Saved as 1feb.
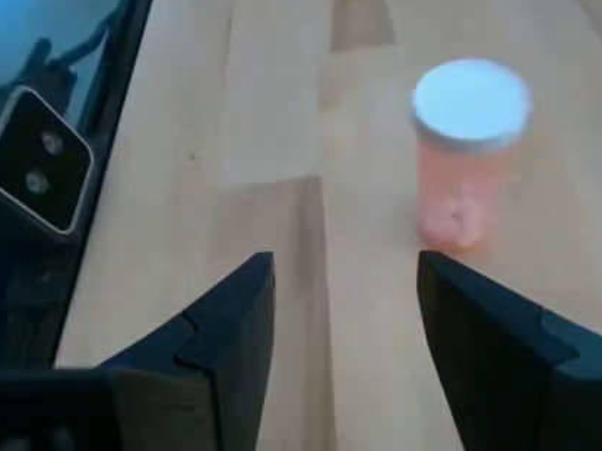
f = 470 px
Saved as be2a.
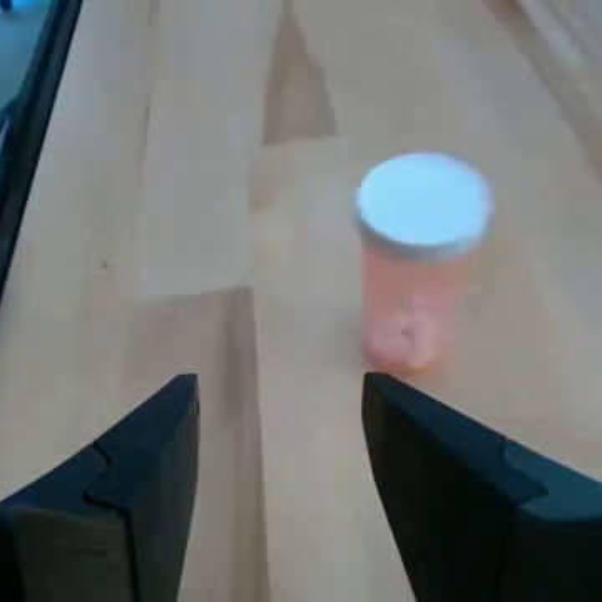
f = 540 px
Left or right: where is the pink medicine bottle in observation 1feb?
right

